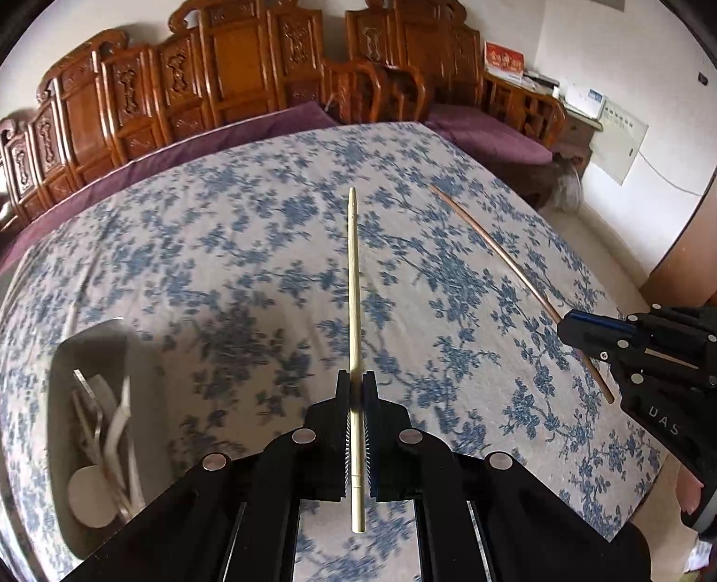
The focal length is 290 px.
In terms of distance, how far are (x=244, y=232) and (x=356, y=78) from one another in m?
0.658

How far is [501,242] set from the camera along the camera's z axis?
0.338 metres

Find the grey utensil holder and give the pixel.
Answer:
(66, 364)

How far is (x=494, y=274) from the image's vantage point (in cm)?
30.2

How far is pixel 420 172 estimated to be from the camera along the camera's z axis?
438 millimetres

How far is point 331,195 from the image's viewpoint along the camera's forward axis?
0.381 m

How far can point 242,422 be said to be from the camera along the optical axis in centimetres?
19.7

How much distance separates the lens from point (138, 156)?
0.841 m

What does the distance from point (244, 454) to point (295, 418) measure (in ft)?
0.167

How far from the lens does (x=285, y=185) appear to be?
0.400 m

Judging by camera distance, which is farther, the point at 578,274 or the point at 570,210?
the point at 570,210

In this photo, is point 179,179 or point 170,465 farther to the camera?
point 179,179

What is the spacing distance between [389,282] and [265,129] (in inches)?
32.89

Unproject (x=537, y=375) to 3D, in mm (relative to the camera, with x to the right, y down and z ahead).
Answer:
(169, 77, 227)

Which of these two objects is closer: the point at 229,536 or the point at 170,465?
the point at 229,536

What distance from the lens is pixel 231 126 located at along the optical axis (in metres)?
0.880

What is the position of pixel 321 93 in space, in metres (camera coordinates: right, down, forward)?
(-0.148, -0.814, 0.980)

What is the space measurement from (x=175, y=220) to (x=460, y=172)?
466 millimetres

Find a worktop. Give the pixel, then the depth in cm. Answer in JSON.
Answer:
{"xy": [245, 233], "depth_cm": 33.1}
